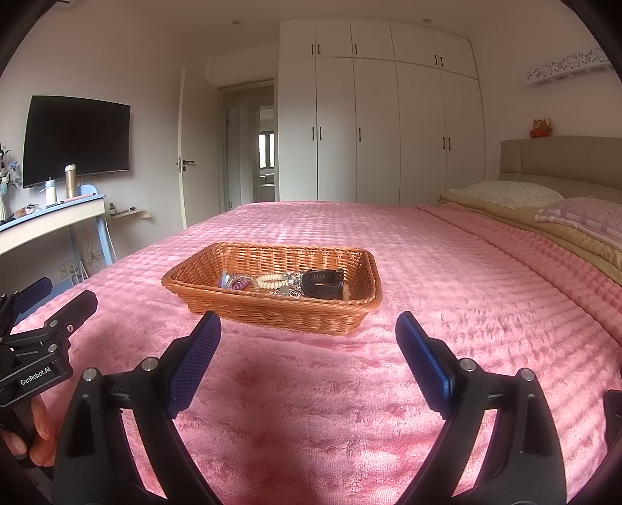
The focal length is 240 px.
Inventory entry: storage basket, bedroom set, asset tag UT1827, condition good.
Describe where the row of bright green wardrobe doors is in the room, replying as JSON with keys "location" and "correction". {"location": "against the back wall, to the right of the open door", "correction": "the wardrobe doors are white, not bright green"}
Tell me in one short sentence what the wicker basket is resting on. The wicker basket is resting on the pink bedspread.
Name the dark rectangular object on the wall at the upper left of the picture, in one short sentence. It is a flat-screen television.
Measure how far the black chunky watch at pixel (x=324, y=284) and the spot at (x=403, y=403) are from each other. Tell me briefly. Close to 8.2 in.
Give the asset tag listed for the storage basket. UT1827
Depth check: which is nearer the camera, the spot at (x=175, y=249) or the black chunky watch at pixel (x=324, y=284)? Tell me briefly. The black chunky watch at pixel (x=324, y=284), I think.
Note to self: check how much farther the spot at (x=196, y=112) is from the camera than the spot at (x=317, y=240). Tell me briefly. Looks like 56.0 in.
